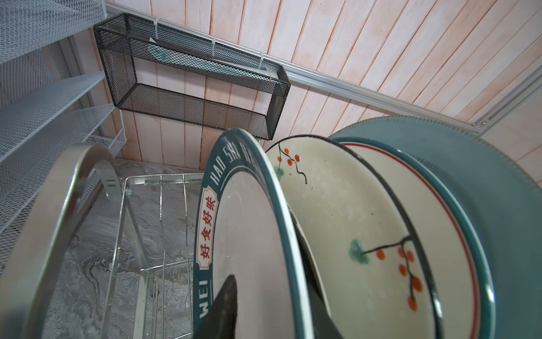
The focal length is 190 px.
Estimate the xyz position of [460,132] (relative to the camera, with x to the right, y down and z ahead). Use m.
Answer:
(0.137, -0.028, 0.133)

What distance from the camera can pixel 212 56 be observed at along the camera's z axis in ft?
1.38

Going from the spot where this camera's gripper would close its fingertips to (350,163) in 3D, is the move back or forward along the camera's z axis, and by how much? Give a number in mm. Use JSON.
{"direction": "forward", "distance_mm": 20}

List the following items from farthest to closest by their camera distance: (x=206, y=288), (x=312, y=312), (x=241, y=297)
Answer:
(x=206, y=288) > (x=241, y=297) > (x=312, y=312)

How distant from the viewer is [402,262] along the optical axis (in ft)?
0.28

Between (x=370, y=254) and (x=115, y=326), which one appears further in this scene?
(x=115, y=326)

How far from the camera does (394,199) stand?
0.09 m

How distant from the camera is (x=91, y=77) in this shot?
0.34 m

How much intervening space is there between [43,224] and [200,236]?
13.3 centimetres

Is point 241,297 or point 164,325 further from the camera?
point 164,325

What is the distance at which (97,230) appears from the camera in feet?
1.50

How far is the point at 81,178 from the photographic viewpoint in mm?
106

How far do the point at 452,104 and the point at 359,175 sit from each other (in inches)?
30.69

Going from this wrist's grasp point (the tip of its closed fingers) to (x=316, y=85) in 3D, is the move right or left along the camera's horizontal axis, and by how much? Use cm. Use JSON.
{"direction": "right", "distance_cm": 13.6}

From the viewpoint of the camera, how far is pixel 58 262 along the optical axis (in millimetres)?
83

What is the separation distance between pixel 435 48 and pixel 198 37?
0.60 metres

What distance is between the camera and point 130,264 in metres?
0.43

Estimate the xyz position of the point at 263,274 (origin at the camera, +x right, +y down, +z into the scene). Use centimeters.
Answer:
(-0.1, 5.4, 11.0)

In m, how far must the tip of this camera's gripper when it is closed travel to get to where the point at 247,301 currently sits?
0.04

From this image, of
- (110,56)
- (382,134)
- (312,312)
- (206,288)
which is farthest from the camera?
(110,56)

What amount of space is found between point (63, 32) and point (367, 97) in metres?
0.63

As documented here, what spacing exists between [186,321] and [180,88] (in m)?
0.52

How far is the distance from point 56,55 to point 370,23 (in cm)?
68.6

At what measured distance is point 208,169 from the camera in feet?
0.61

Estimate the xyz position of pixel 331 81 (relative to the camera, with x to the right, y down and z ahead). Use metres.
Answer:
(0.174, -0.230, 0.497)

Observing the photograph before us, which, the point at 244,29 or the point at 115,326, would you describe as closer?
the point at 115,326

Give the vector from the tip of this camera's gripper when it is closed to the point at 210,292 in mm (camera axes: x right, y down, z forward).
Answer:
(-50, 51, 81)
